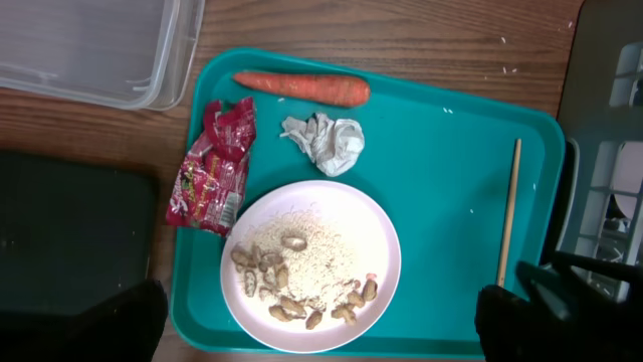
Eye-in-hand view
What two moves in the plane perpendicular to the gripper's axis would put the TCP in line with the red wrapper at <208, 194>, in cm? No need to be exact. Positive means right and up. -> -10, -7
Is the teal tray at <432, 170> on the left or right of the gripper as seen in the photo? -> right
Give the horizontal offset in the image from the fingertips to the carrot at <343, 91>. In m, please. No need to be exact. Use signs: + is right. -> 0.02
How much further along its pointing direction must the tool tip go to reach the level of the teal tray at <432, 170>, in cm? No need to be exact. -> 26
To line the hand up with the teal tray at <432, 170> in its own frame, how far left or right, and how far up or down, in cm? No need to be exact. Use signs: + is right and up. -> 12, -8
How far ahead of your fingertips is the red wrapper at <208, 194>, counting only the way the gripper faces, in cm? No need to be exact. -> 19
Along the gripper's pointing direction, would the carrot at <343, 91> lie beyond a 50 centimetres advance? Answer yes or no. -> No
